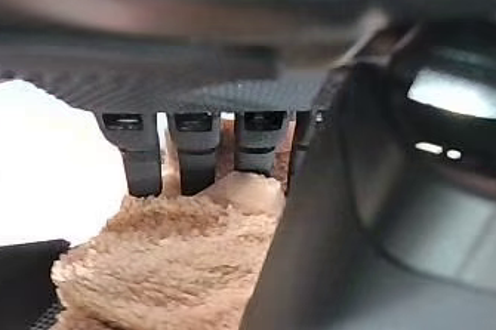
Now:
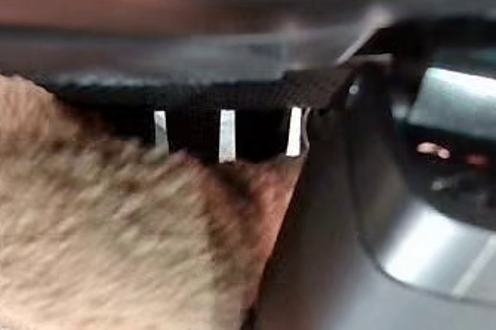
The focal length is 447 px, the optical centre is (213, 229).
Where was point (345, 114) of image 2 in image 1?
on the gripper
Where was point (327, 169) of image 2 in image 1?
on the gripper
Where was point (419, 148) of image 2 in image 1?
on the gripper
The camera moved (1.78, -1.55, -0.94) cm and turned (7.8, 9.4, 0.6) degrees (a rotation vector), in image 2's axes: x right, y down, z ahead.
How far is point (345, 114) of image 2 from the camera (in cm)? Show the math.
In image 1: it moves with the camera, so can't triangulate
Estimated depth ≈ 6.0 cm
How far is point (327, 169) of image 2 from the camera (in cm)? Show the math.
In image 1: it moves with the camera, so can't triangulate
Estimated depth ≈ 6.3 cm
